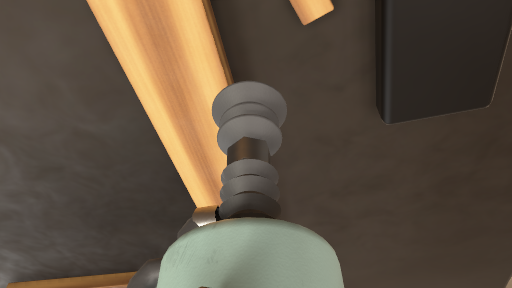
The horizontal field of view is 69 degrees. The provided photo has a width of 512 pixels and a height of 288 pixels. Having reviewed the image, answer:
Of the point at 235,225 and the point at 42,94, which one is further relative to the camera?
the point at 42,94

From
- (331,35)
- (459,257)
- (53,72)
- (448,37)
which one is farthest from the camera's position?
(459,257)

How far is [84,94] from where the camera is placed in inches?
15.93

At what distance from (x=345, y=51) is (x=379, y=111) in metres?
0.075

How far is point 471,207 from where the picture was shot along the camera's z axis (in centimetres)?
56.9

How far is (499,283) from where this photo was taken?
0.760 metres

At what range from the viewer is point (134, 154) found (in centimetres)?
47.2

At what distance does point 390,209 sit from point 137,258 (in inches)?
17.13

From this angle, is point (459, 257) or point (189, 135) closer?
point (189, 135)

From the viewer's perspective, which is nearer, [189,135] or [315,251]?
[315,251]

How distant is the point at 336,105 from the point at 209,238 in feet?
1.218

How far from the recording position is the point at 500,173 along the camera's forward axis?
513 mm

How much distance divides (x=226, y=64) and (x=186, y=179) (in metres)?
0.160

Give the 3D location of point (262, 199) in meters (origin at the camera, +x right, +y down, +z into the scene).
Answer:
(0.002, 0.014, 0.091)

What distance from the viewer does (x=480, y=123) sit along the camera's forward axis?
446 mm

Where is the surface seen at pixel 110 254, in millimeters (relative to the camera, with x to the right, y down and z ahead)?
(-252, 191, 647)

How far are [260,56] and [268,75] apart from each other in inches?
0.96

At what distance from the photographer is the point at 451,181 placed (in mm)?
523

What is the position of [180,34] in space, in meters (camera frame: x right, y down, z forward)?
(-0.064, -0.093, 0.319)

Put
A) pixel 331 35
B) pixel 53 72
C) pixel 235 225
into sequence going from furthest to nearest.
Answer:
pixel 53 72 > pixel 331 35 > pixel 235 225

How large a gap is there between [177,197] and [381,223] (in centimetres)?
32.1

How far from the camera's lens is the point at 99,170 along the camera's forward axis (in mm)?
492

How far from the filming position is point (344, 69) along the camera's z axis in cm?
38.8
